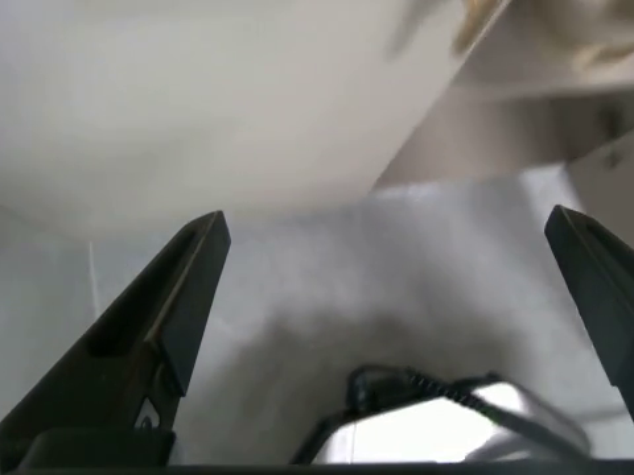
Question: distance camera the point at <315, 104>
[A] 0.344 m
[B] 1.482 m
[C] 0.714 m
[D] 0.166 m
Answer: [A]

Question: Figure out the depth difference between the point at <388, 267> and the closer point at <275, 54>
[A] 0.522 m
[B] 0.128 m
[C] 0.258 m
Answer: [A]

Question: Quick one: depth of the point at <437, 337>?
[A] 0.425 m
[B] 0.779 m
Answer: [B]

